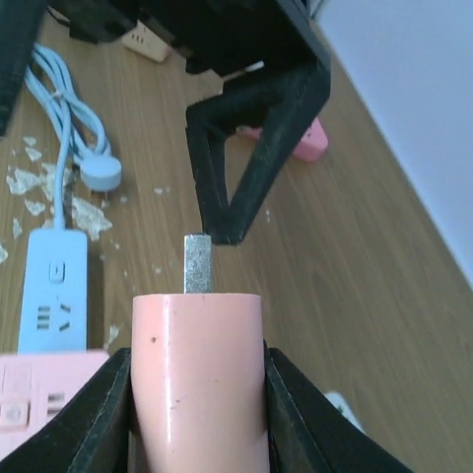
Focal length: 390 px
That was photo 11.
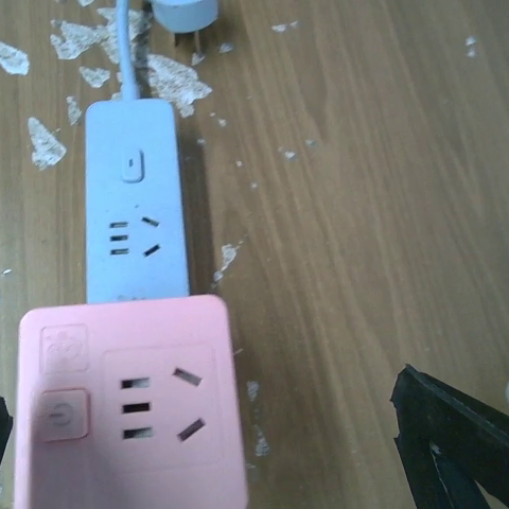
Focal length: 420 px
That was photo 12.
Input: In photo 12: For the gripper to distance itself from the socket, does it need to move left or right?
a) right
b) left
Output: a) right
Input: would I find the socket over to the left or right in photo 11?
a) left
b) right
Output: a) left
